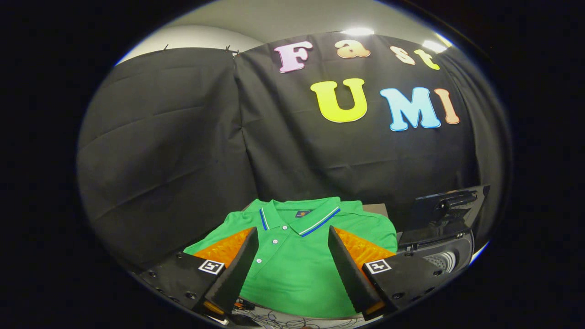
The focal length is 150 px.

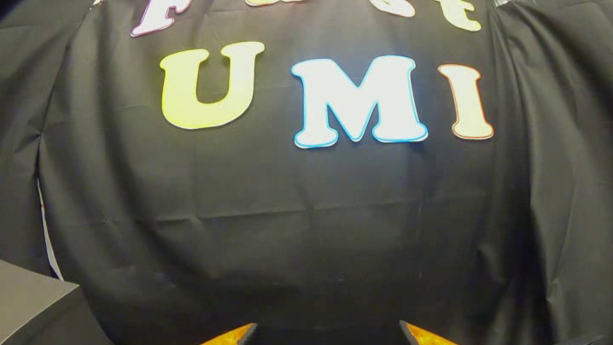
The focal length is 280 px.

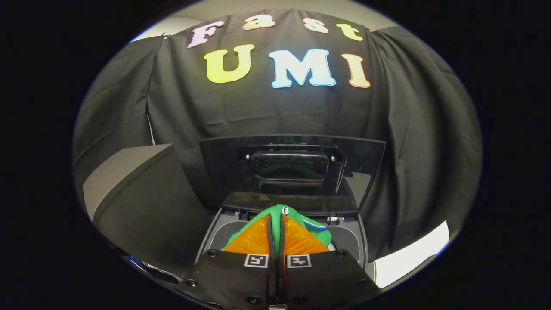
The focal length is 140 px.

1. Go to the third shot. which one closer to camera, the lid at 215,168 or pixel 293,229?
Pixel 293,229 is closer.
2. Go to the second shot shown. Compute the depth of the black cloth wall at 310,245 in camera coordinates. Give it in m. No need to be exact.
Estimated at 0.73 metres.
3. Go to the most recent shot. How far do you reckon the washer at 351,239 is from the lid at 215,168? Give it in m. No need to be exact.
Best guess: 0.37 metres.
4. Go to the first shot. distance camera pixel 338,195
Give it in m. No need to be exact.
About 0.92 metres from the camera.
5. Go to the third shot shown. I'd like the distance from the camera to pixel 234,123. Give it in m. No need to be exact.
Close to 0.78 metres.
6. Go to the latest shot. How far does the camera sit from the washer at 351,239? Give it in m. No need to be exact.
It's about 0.25 metres away.
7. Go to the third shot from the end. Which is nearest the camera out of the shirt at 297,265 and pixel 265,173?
Pretty sure it's the shirt at 297,265.
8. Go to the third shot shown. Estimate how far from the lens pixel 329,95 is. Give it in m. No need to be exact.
Depth: 0.68 metres.
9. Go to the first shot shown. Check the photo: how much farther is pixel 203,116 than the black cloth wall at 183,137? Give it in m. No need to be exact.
Depth difference is 0.09 metres.
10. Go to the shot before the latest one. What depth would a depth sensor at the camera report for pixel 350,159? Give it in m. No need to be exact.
The camera is 0.74 metres from pixel 350,159.
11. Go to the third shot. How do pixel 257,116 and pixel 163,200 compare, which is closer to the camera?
Going with pixel 163,200.
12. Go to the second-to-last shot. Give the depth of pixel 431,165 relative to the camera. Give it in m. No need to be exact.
That's 0.74 metres.
